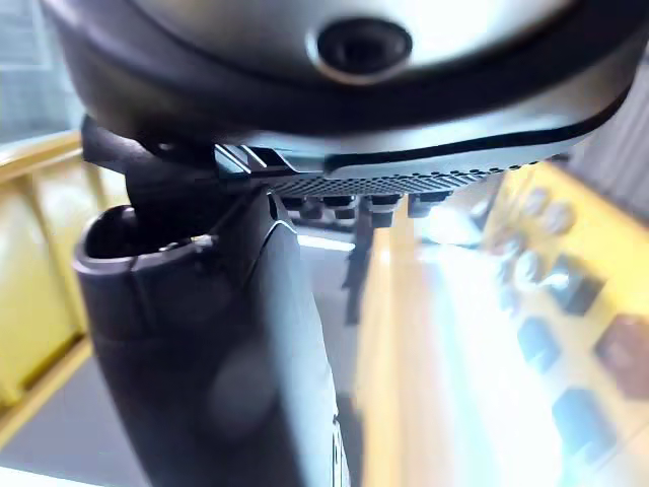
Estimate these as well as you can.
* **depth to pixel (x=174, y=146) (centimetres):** 6.2
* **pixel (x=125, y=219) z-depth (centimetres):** 6.5
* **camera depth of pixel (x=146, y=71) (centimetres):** 5.2
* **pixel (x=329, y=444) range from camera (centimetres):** 10.3
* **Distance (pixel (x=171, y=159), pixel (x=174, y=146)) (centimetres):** 0.3
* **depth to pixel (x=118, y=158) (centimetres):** 7.0
